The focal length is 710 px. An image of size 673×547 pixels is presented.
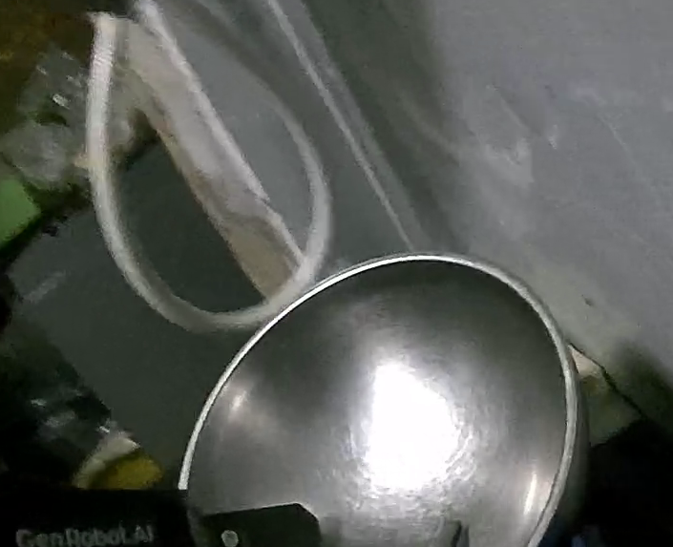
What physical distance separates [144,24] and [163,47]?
0.029 meters

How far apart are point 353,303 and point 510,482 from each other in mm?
71

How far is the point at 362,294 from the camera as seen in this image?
210 mm

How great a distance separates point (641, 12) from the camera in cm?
11.3

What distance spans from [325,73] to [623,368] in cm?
37.3

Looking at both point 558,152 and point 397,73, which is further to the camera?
point 397,73

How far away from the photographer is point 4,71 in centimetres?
171.9

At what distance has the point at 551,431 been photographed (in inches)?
6.51

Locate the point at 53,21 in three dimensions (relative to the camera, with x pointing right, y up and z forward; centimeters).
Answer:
(-78.3, 67.6, 171.2)

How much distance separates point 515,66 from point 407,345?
0.085 metres

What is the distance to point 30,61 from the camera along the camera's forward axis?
1728 millimetres

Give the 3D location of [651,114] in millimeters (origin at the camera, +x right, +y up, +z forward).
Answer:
(61, 34, 130)

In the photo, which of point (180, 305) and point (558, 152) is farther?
point (180, 305)

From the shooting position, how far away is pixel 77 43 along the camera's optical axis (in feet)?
5.736

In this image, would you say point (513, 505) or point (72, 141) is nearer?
point (513, 505)

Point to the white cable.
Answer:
[124,242]

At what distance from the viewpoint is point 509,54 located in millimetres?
184

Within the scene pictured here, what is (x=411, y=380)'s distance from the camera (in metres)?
0.203
